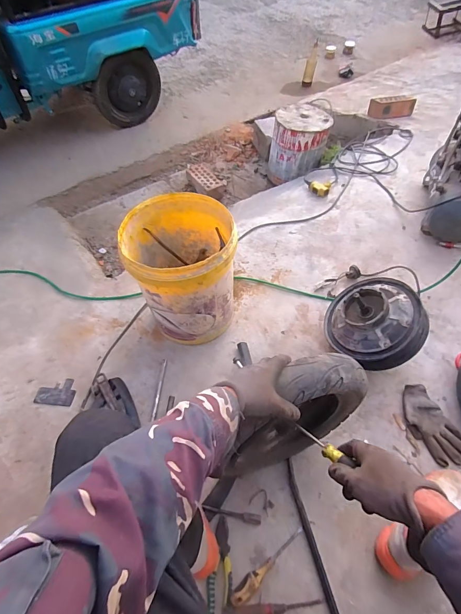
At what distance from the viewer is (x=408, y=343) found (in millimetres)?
890

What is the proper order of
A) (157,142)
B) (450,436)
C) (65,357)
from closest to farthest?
(450,436)
(65,357)
(157,142)

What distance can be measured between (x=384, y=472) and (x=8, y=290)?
1.37 metres

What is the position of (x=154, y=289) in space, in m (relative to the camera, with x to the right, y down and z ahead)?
(-0.196, -0.046, 0.865)

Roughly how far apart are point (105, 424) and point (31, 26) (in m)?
1.89

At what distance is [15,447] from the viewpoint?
0.91m

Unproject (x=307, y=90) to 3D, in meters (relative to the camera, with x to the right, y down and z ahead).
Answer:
(0.536, -1.517, 2.401)

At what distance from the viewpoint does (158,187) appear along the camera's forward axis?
185.9 centimetres

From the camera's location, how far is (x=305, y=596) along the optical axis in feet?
2.34

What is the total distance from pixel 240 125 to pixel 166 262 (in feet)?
4.70

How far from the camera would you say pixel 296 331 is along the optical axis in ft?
3.58

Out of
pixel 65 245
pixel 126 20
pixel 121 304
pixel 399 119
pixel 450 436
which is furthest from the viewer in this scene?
pixel 399 119

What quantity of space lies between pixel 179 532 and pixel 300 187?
1.46 meters

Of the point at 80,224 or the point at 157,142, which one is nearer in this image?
the point at 80,224

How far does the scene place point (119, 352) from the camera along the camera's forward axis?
3.468 feet

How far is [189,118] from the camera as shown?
7.120 feet

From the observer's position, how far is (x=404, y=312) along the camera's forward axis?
0.91 metres

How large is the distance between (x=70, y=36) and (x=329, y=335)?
5.861 ft

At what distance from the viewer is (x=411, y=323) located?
35.46 inches

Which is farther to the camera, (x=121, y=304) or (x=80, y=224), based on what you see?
(x=80, y=224)

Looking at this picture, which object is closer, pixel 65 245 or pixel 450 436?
pixel 450 436

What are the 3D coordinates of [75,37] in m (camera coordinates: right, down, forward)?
(-0.727, -1.259, 1.568)

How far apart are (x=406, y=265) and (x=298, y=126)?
85.2 cm
